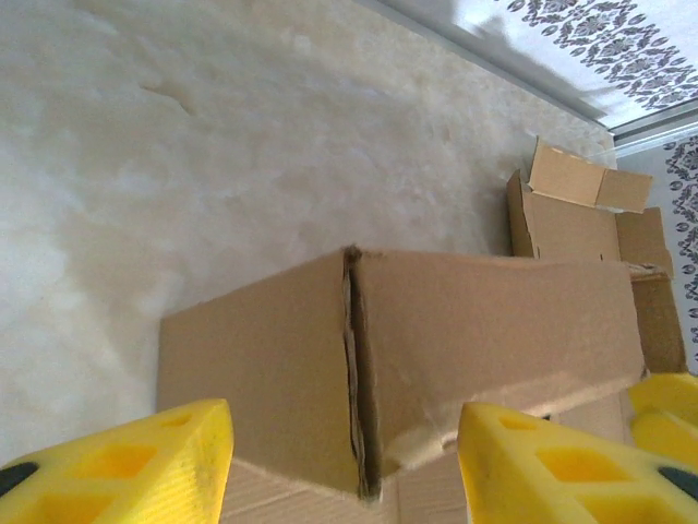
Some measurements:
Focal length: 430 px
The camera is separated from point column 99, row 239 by 197mm.
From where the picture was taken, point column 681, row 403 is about 244mm away.
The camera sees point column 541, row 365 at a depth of 137mm.
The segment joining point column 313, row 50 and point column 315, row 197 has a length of 102mm.
